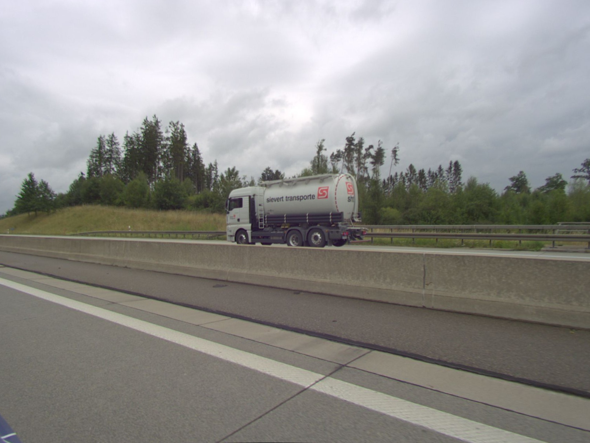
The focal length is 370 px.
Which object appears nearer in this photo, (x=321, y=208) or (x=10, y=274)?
(x=10, y=274)

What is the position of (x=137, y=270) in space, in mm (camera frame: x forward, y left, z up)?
(11669, 5124, -1537)

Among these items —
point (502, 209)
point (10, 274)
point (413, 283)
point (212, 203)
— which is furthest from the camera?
point (212, 203)

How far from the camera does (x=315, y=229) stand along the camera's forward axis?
19392 millimetres

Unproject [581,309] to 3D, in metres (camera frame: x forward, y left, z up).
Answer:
(5.11, -3.76, -1.12)

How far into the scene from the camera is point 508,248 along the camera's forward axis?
19.1m

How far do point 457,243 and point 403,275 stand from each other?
15756 millimetres

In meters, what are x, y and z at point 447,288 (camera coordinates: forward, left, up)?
(6.14, -2.46, -1.06)

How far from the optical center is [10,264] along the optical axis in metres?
14.0

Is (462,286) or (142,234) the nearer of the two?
(462,286)

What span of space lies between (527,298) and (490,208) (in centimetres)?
3994

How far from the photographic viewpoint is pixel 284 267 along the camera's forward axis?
812 centimetres

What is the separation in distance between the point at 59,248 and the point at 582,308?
58.8ft

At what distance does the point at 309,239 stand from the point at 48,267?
37.4 feet

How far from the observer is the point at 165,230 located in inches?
1743

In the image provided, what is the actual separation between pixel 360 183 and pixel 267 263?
9880 millimetres

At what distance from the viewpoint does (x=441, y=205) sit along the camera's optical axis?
132 ft

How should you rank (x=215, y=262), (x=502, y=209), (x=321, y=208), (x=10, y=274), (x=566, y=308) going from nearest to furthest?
(x=566, y=308), (x=215, y=262), (x=10, y=274), (x=321, y=208), (x=502, y=209)

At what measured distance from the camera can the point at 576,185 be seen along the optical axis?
73120mm

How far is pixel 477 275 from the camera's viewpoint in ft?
19.3

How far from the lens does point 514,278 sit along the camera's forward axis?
561cm

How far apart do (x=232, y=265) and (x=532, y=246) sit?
53.1ft

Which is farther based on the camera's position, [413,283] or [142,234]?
[142,234]
